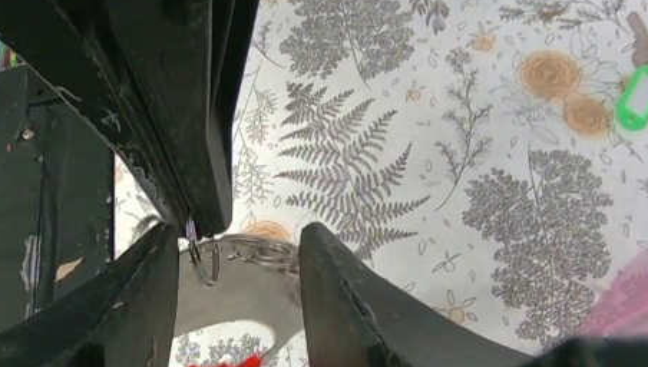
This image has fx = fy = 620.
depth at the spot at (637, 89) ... 18 in
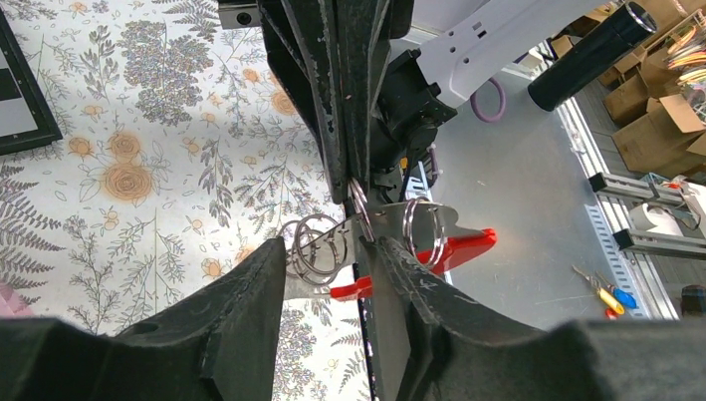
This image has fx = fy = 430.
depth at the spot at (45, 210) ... 14 in
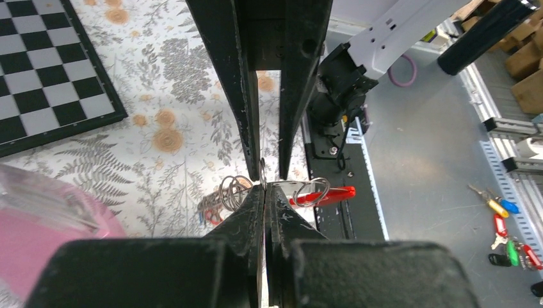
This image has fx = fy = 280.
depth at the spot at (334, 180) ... 19 in
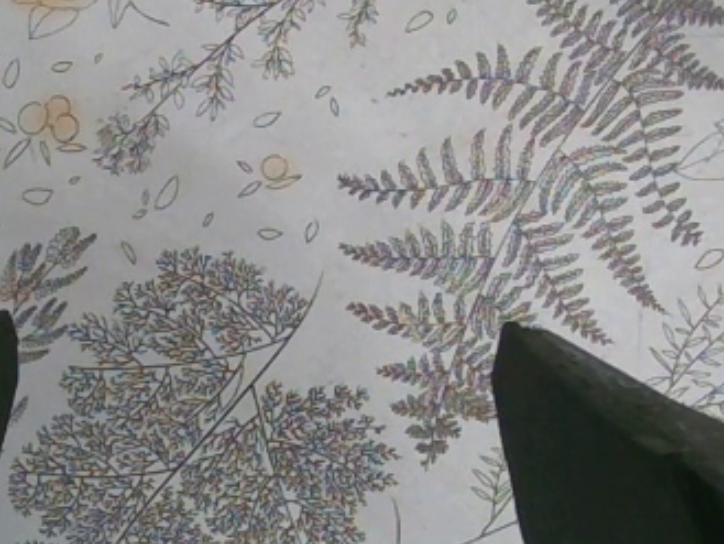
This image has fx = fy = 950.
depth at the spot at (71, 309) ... 11 in
